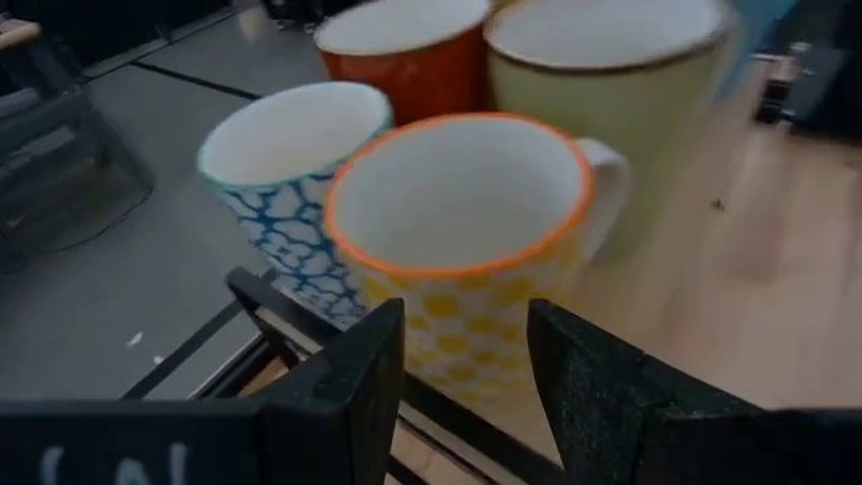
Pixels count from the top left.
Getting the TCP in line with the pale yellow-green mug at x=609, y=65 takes five centimetres to the right and six centimetres up.
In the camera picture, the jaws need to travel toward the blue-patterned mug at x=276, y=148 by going up.
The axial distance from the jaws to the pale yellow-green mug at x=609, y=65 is seven centimetres.
